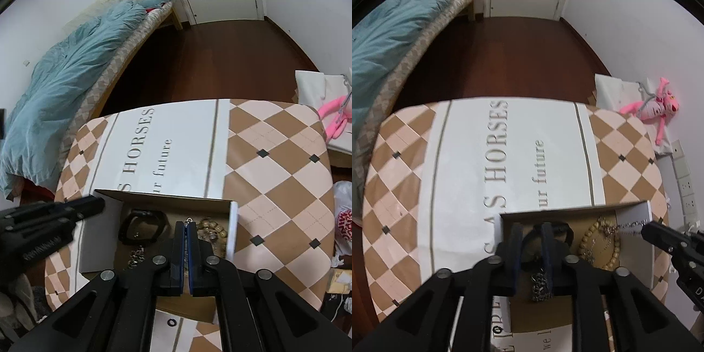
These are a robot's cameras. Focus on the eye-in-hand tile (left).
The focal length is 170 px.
Measured from the camera, the white printed sheet at (186, 141) is 0.265 m away.
The straight-line distance between the spot at pixel (113, 224) and the white printed sheet at (186, 141) is 0.175 m.
From the viewpoint of this photo, the spot at pixel (59, 213) is 0.122 m away.
The spot at pixel (244, 182) is at a depth of 0.211 m.
From the camera, the spot at pixel (215, 190) is more distant than the spot at pixel (43, 224) by 0.129 m.
The estimated depth of the spot at pixel (113, 224) from the camera is 0.236 m.
